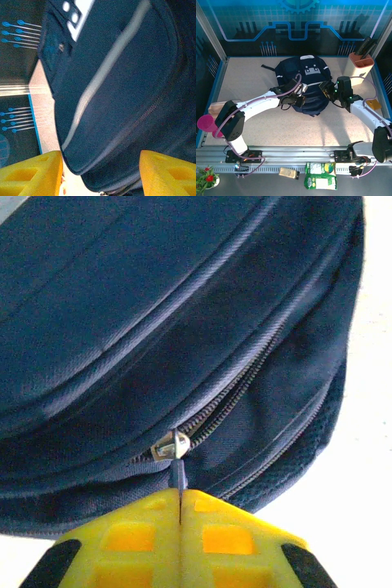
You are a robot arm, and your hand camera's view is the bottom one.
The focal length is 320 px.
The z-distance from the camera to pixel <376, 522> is 244 mm.
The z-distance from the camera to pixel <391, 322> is 266 mm.
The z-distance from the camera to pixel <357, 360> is 253 mm.
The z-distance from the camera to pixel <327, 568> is 226 mm.
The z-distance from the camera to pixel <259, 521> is 73 mm.
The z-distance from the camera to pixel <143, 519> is 72 mm.
